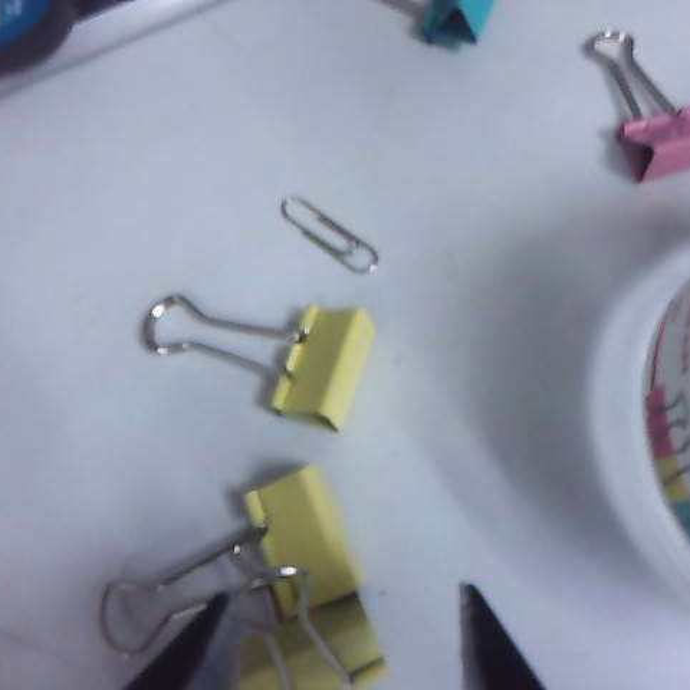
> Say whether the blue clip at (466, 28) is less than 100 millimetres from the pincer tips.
No.
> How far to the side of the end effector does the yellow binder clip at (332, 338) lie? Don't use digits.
Nine millimetres left.
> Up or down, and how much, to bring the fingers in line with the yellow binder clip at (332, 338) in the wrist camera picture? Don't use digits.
Twelve millimetres up.
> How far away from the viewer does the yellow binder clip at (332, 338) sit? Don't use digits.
One hundred forty-two millimetres.
